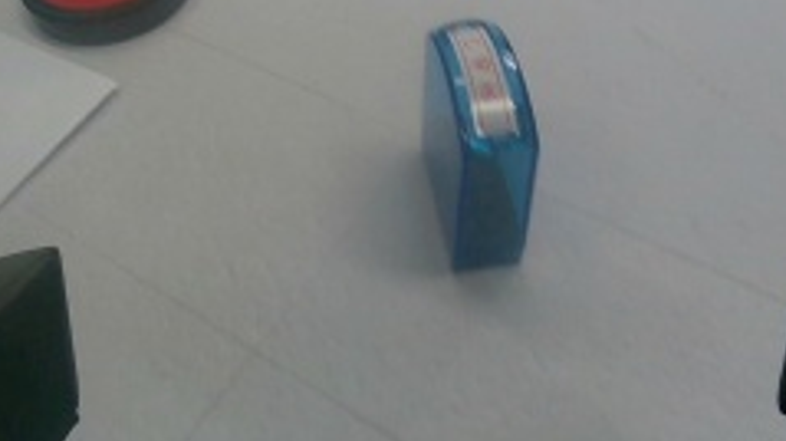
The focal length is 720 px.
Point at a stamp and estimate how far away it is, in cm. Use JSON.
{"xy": [485, 139], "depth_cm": 17.6}
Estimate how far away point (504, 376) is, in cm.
19.6
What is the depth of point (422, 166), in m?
0.238
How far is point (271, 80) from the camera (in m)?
0.264
